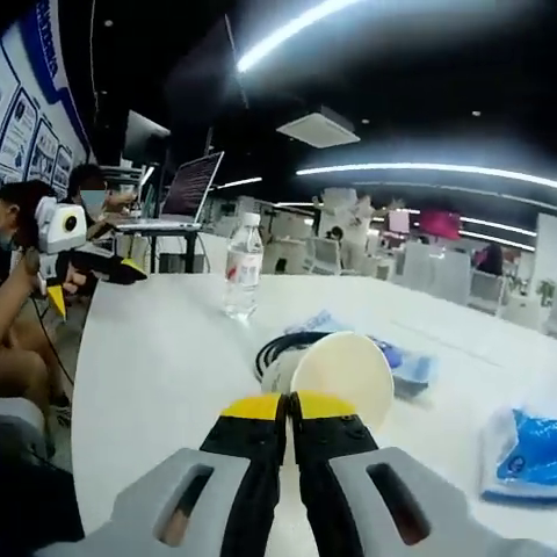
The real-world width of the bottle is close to 55 millimetres.
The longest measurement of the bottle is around 176 millimetres.
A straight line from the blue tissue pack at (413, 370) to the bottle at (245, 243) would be 309 millimetres long.
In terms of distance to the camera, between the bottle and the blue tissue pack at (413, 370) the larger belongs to the bottle.
